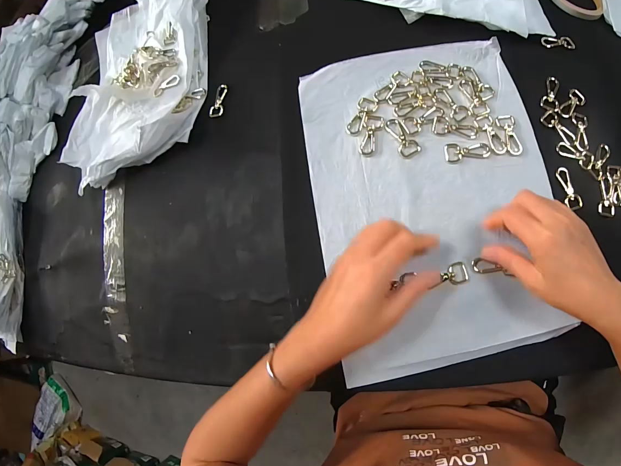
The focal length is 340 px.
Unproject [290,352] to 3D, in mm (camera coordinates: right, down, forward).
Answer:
(-20, 106, 291)

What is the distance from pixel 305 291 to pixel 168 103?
1.083 ft

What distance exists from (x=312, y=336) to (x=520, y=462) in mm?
218

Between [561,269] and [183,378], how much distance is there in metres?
0.462

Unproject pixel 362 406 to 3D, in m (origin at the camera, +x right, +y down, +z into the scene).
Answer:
(0.064, 0.233, 0.406)

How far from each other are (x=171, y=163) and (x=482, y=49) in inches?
16.58

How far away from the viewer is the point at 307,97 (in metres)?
0.382

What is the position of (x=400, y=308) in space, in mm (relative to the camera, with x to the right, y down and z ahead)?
(78, 65, 279)

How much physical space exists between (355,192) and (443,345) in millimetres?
184

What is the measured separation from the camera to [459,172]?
322 millimetres

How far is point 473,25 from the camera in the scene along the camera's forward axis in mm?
327

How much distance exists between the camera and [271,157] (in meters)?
0.393

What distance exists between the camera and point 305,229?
0.367 meters

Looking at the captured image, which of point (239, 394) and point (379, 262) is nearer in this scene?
point (379, 262)

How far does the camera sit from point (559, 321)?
26.6 cm

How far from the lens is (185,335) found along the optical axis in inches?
16.09

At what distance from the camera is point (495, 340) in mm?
286

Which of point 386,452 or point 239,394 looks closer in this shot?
point 386,452

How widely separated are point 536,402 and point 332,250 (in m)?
0.334

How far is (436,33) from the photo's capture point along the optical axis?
1.133 ft
